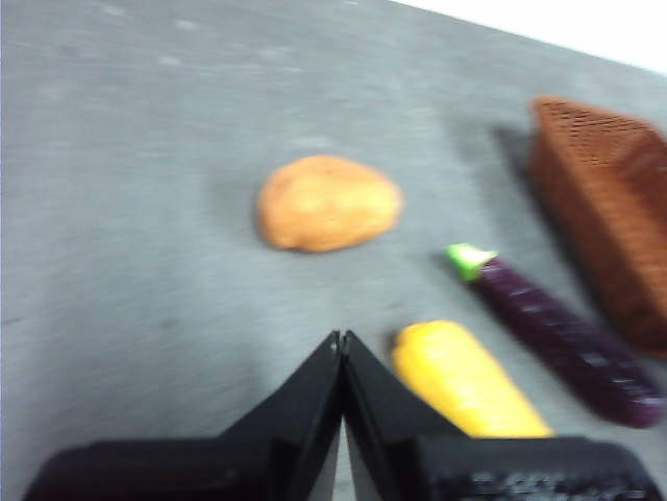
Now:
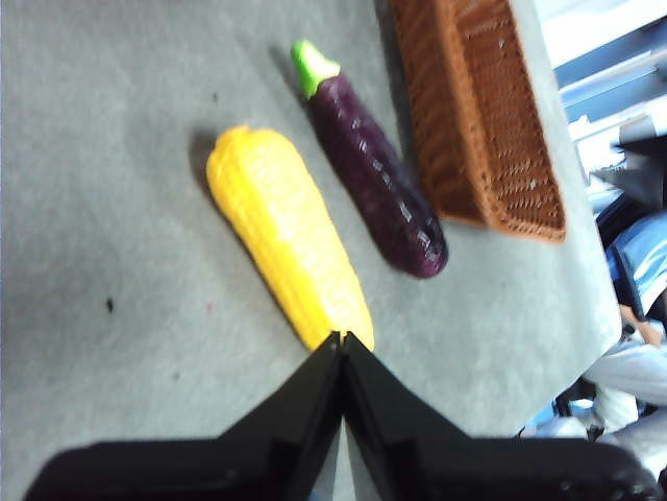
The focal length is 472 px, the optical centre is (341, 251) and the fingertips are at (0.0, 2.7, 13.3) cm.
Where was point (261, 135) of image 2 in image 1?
[433, 324]
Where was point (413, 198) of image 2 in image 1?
[598, 344]
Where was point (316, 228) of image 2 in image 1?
[495, 393]
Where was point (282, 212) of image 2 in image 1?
[459, 384]
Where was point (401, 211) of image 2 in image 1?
[586, 360]
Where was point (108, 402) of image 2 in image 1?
out of view
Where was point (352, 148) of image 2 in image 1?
[519, 313]
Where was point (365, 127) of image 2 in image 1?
[527, 293]
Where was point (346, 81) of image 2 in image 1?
[503, 259]
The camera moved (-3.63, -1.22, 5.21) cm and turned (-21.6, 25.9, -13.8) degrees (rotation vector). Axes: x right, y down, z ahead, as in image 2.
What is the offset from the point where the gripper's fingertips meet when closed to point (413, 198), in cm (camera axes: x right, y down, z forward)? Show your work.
Same point in image 1: (598, 344)
Lens distortion: small
With the camera's turn undone = (598, 344) rotated by (21.6, -25.9, 13.8) degrees = (356, 190)
Parallax in x = 356 − 413 = -57 px
Pixels from centre = 356 − 341 = 15 px
Depth = (focal length × move right − pixels from centre × move ahead) / parallax = (472 × (-3.63) − 15 × 5.21) / (-57) = (-1713.36 − 78.15) / (-57) = -1791.51 / (-57) = 31.4 cm
Right of the camera = (x − centre x) × depth / focal length = (413 − 341) × 31.4 / 472 = 4.8 cm
Down from the camera = (y − centre y) × depth / focal length = (198 − 251) × 31.4 / 472 = -3.5 cm
Offset = (right, down, depth) − fingertips = (4.8, -3.5, 31.4) − (0.0, 2.7, 13.3) = (4.8, -6.2, 18.1) cm
Between the fingers? no
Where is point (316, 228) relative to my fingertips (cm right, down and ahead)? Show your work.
Same point in image 1: (495, 393)
Lens distortion: small
With the camera's turn undone = (495, 393) rotated by (21.6, -25.9, 13.8) degrees = (259, 213)
Parallax in x = 259 − 316 = -57 px
Pixels from centre = 259 − 341 = -82 px
Depth = (focal length × move right − pixels from centre × move ahead) / parallax = (472 × (-3.63) − (-82) × 5.21) / (-57) = (-1713.36 − (-427.22)) / (-57) = -1286.14 / (-57) = 22.6 cm
Right of the camera = (x − centre x) × depth / focal length = (316 − 341) × 22.6 / 472 = -1.2 cm
Down from the camera = (y − centre y) × depth / focal length = (228 − 251) × 22.6 / 472 = -1.1 cm
Offset = (right, down, depth) − fingertips = (-1.2, -1.1, 22.6) − (0.0, 2.7, 13.3) = (-1.2, -3.8, 9.3) cm
Between the fingers? no
